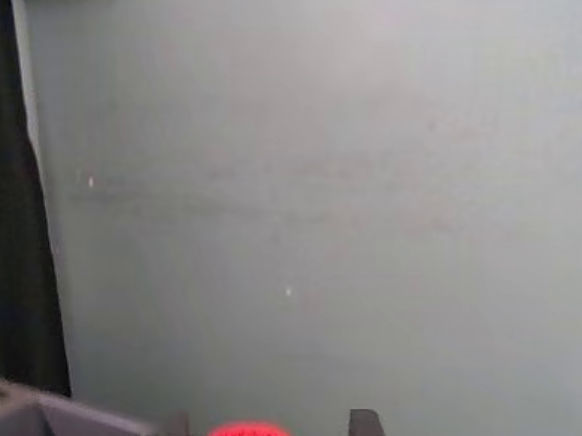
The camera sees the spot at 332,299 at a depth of 76cm.
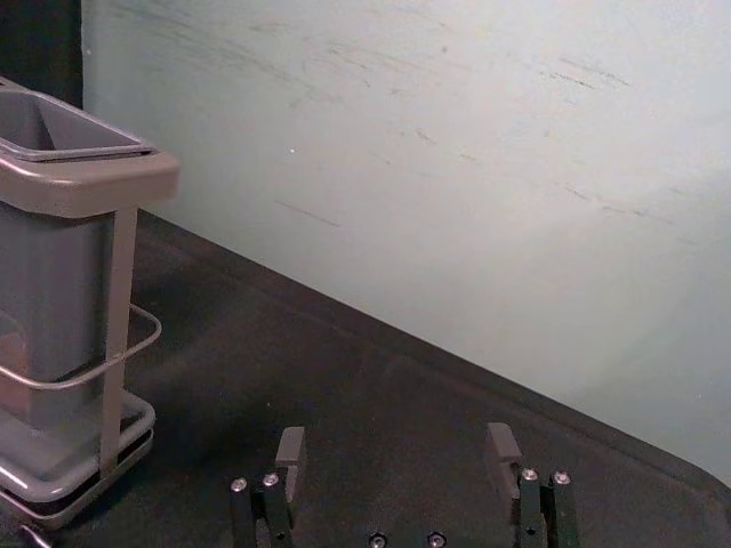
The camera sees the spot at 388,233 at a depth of 73cm.
